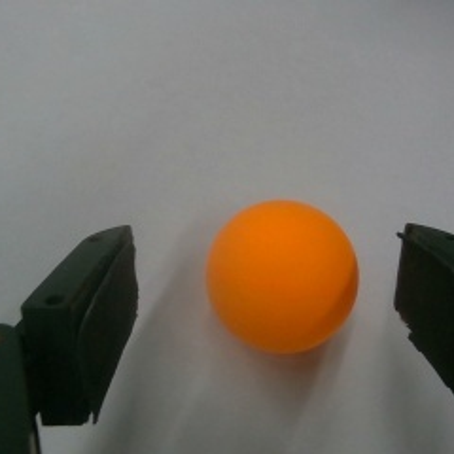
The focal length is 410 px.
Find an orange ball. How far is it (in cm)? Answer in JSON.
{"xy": [282, 277], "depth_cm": 9.5}
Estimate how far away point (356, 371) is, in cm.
12.2
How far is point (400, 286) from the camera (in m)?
0.097
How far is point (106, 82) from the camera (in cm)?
18.3
